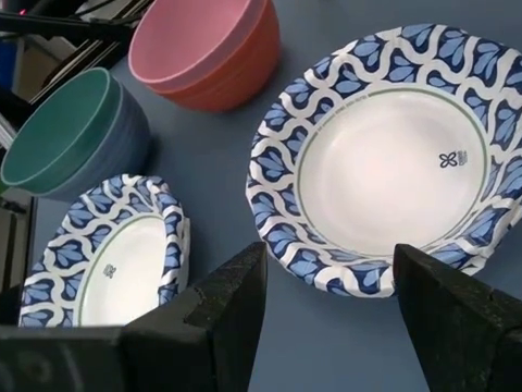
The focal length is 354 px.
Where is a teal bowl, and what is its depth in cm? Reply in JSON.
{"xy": [61, 133], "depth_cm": 41.7}
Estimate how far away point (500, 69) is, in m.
0.199
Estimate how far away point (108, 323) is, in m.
0.320
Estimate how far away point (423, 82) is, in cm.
25.2
